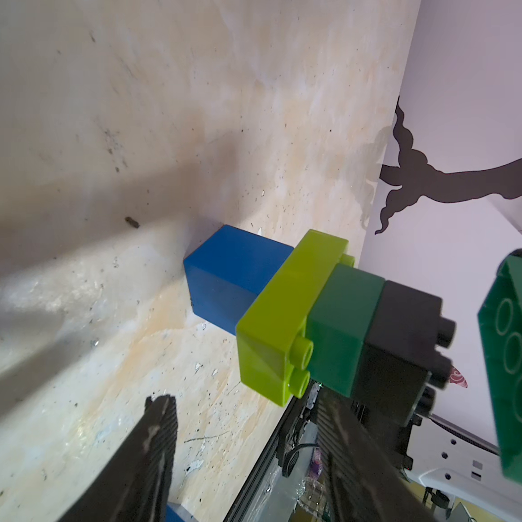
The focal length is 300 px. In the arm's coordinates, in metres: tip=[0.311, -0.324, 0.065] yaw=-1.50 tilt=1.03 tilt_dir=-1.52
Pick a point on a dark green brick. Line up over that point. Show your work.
Dark green brick: pixel (341, 314)
Going straight down, the gripper lands at: (135, 348)
Offset right in the image ≈ 0.035 m
Offset up in the image ≈ 0.021 m
Image right, in the arm's axes = (cos(yaw), sin(yaw)) = (cos(-1.50), sin(-1.50)) = (0.071, -0.997)
Image up, in the arm's axes = (-sin(yaw), cos(yaw)) = (0.997, 0.071)
Move = offset right × image right + offset up × image up = 0.035 × (0.071, -0.997) + 0.021 × (0.997, 0.071) = (0.023, -0.033) m
Goal = tip + move = (0.311, -0.324) + (0.023, -0.033) = (0.334, -0.357) m
Distance to move = √(0.023² + (-0.033)²) = 0.040 m
Already lined up (within 0.02 m)? 0.040 ≥ 0.02, so no
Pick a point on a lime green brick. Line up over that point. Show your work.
Lime green brick: pixel (275, 350)
Going straight down, the gripper lands at: (135, 348)
Offset right in the image ≈ 0.012 m
Offset up in the image ≈ 0.017 m
Image right, in the arm's axes = (cos(yaw), sin(yaw)) = (cos(-1.50), sin(-1.50)) = (0.071, -0.997)
Image up, in the arm's axes = (-sin(yaw), cos(yaw)) = (0.997, 0.071)
Move = offset right × image right + offset up × image up = 0.012 × (0.071, -0.997) + 0.017 × (0.997, 0.071) = (0.018, -0.011) m
Goal = tip + move = (0.311, -0.324) + (0.018, -0.011) = (0.329, -0.335) m
Distance to move = √(0.018² + (-0.011)²) = 0.021 m
Already lined up (within 0.02 m)? 0.021 ≥ 0.02, so no
